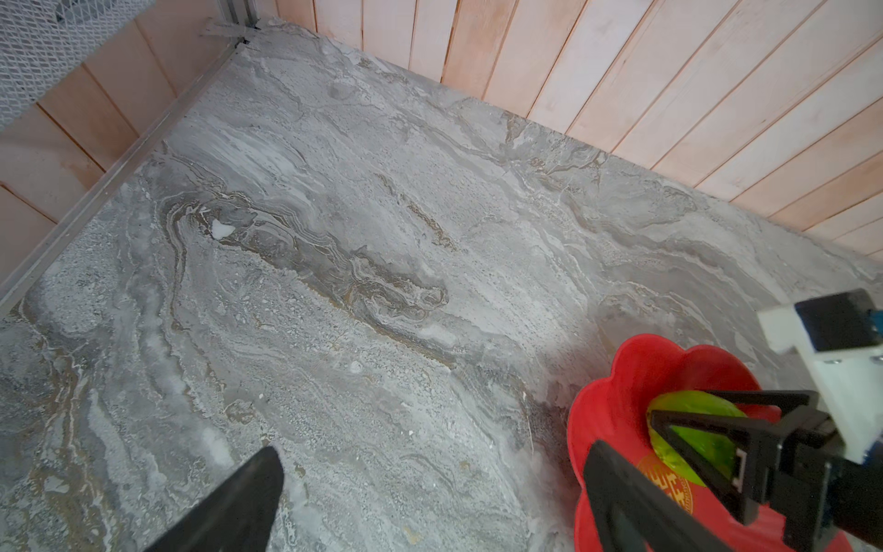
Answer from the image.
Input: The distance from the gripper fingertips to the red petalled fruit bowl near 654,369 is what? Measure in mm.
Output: 294 millimetres
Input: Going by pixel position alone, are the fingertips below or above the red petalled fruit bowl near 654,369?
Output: below
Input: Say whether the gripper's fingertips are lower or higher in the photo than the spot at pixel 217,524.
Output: higher
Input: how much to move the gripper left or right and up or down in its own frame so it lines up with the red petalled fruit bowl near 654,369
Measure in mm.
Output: right: 215 millimetres; down: 113 millimetres
